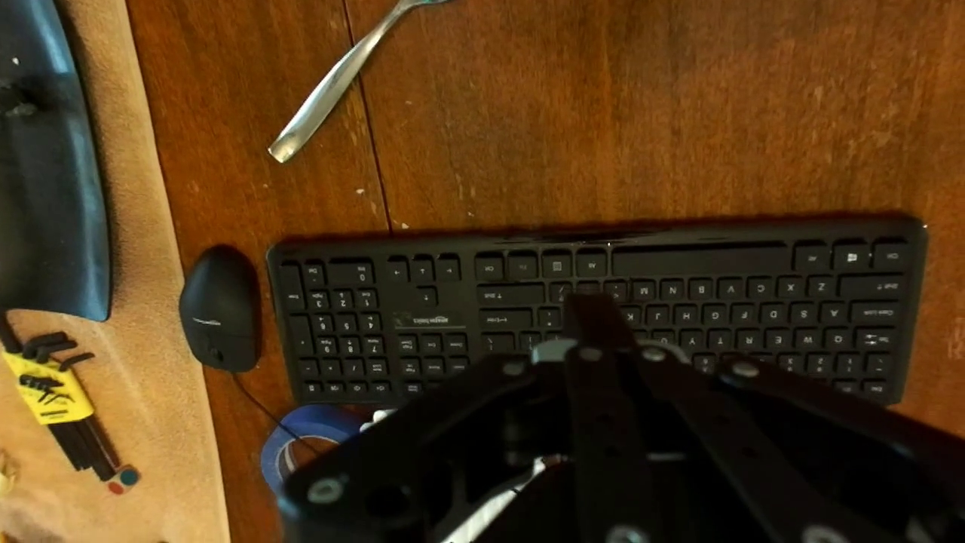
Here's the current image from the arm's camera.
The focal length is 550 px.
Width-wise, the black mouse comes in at 0.059 m.
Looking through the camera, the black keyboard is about 0.413 m away.
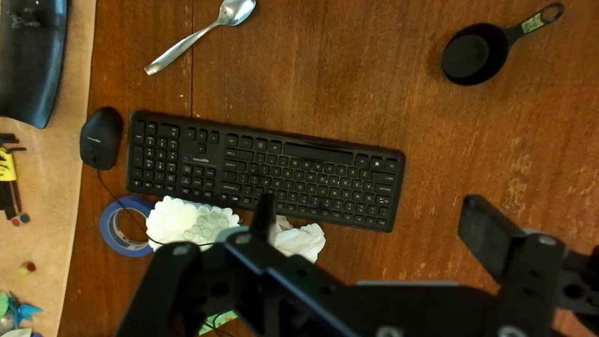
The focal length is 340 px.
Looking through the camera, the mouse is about 0.553 m away.
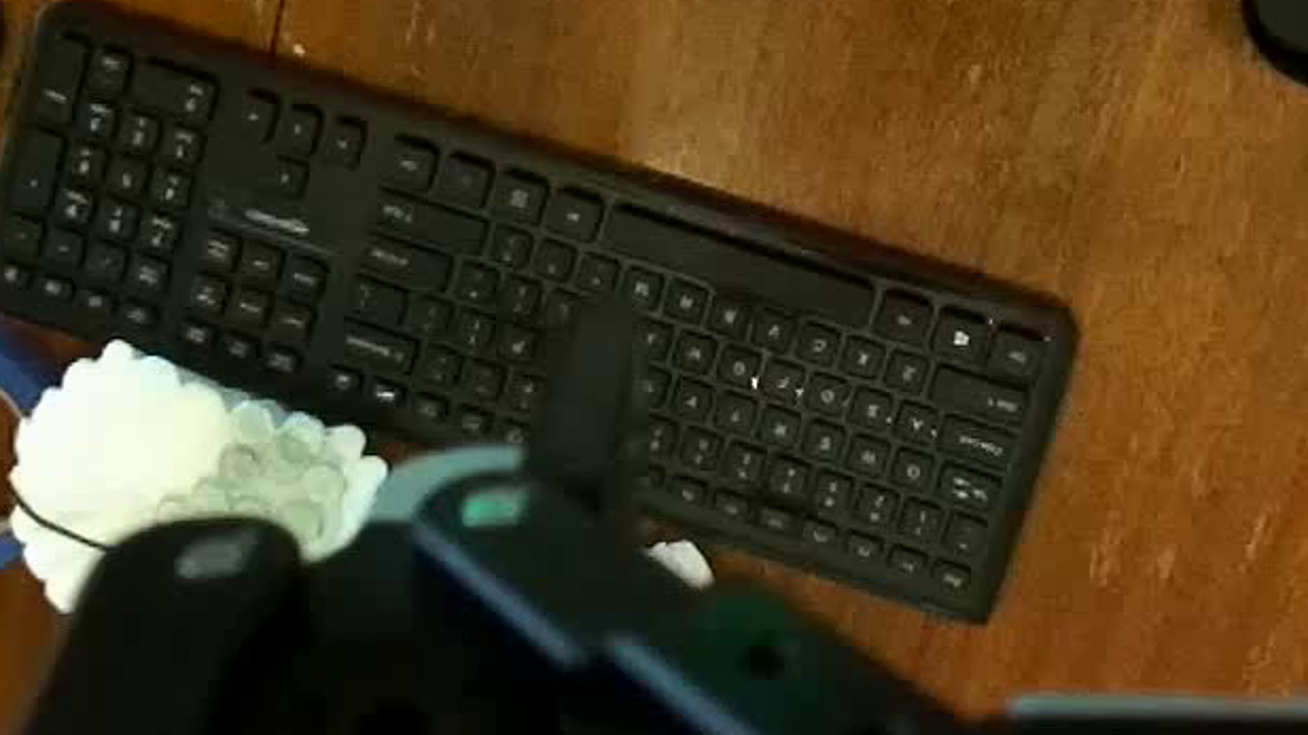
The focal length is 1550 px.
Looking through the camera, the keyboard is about 0.643 m away.
